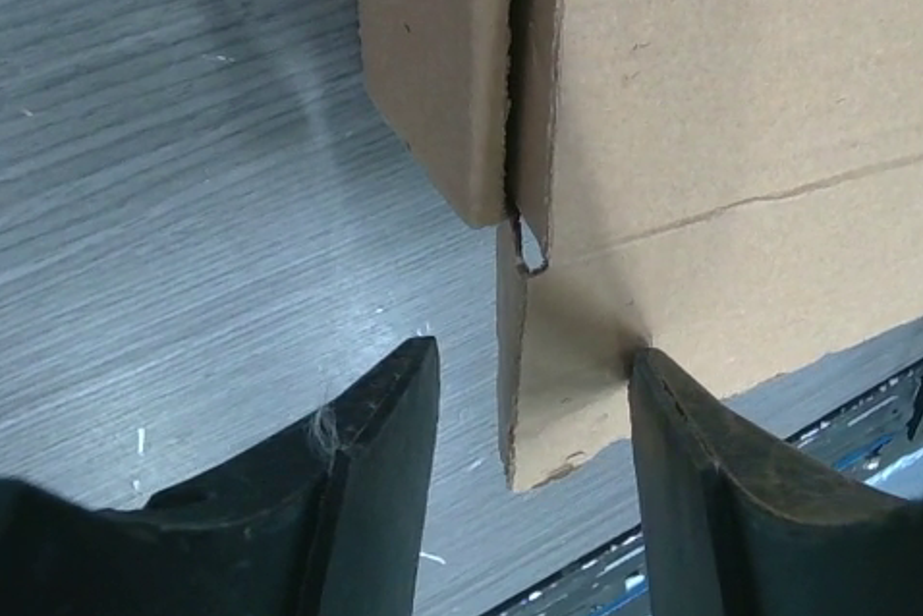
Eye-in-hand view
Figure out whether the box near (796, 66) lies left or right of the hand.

My answer: right.

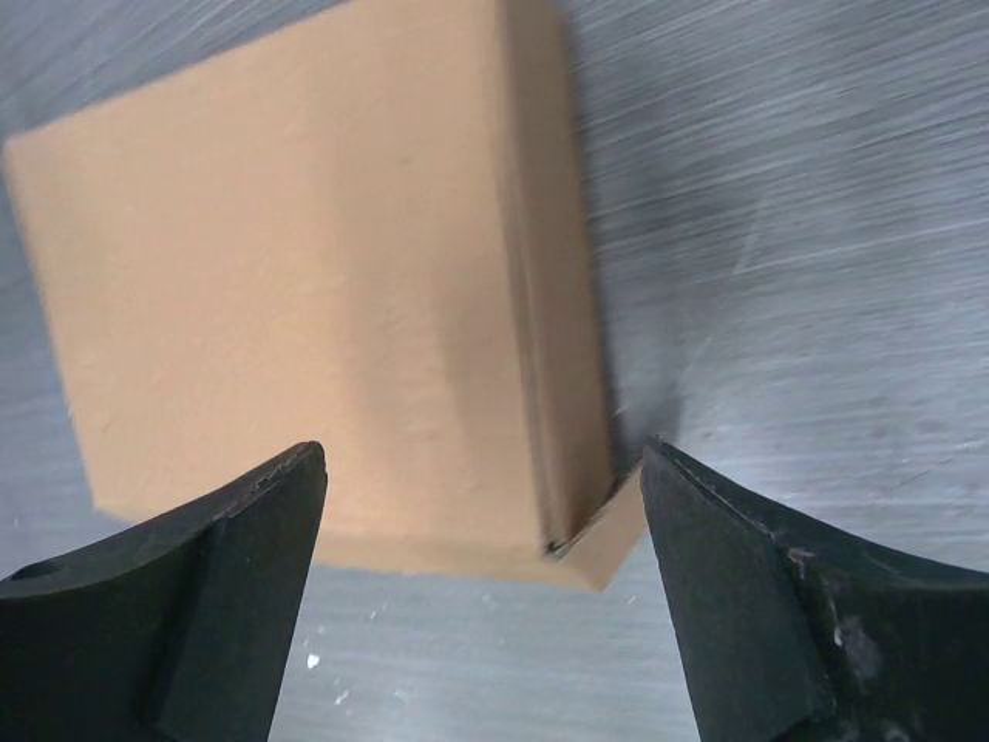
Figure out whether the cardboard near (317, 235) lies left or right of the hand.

My answer: left.

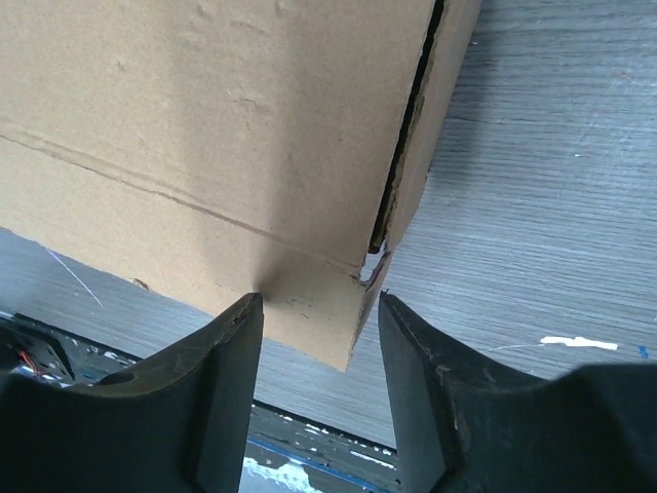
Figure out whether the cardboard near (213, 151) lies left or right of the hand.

My answer: left.

